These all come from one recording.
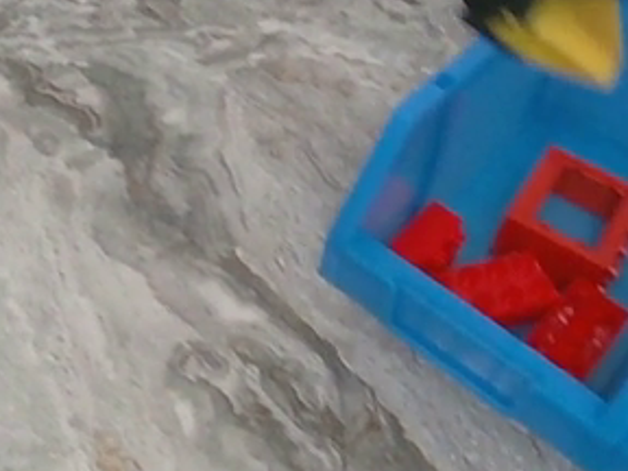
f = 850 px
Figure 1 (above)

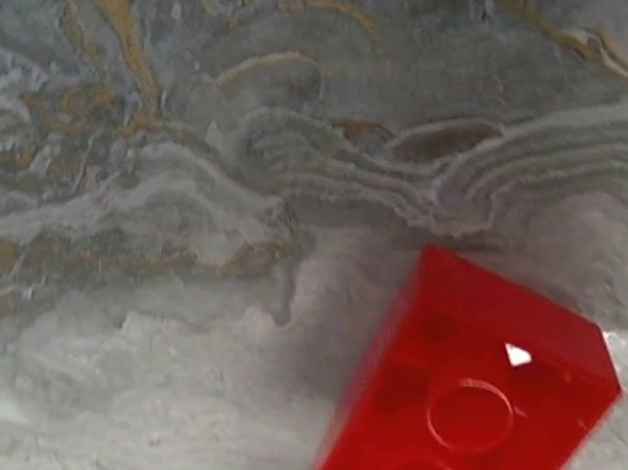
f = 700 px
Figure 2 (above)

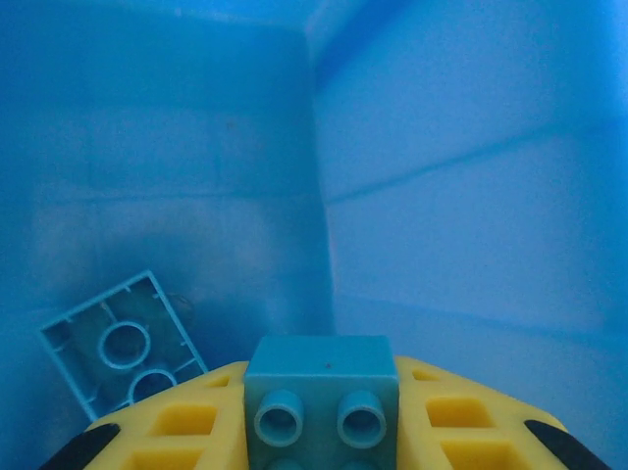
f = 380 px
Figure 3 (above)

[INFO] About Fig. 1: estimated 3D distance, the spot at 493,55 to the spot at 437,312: 12.9cm
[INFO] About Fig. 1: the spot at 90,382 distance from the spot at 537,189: 24.7cm
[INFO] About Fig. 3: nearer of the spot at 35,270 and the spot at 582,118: the spot at 582,118
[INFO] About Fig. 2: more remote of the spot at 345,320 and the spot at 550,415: the spot at 345,320
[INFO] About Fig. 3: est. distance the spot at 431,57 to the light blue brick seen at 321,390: 8.4cm
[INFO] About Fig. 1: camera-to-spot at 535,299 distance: 42.3cm
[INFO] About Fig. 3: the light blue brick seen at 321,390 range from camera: 7.1cm
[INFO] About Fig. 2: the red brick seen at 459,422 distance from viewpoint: 9.8cm
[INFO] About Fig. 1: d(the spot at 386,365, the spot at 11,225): 20.7cm
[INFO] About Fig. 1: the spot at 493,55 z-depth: 41.0cm
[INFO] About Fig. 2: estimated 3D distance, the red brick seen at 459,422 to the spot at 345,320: 3.1cm
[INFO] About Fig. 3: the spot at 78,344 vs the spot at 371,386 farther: the spot at 78,344
